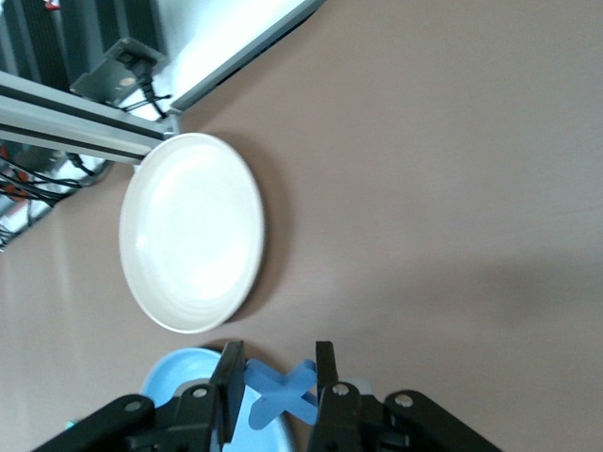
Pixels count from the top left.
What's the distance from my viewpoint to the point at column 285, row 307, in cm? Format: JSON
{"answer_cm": 33.2}

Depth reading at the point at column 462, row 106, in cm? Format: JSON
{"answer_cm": 26.3}

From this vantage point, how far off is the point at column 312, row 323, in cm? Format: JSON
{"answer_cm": 31.8}

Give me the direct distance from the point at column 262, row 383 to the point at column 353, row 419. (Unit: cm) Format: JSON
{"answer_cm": 6.1}

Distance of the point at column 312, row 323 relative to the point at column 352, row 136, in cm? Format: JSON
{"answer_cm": 16.4}

